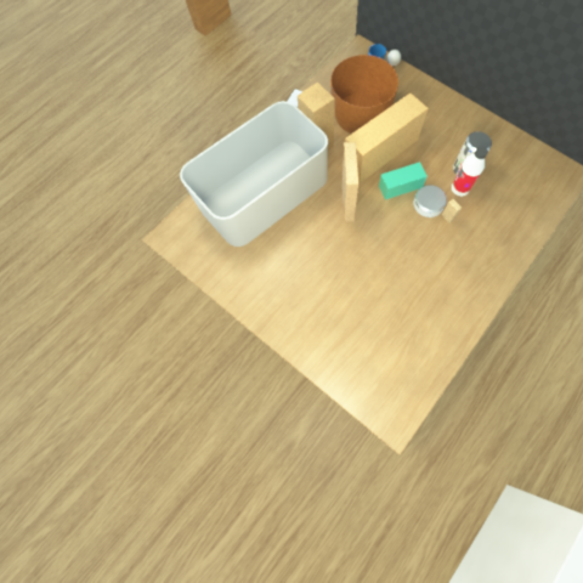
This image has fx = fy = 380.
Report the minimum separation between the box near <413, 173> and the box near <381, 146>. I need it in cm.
4
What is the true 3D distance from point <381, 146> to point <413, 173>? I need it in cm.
11
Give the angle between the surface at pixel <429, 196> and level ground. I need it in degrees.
0
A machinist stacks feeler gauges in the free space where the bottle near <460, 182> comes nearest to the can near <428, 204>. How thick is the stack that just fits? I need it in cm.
4
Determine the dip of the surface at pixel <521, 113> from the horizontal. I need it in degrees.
90
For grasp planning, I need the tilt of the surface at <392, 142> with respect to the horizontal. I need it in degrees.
89
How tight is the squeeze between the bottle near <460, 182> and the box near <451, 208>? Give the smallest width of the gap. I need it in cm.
7
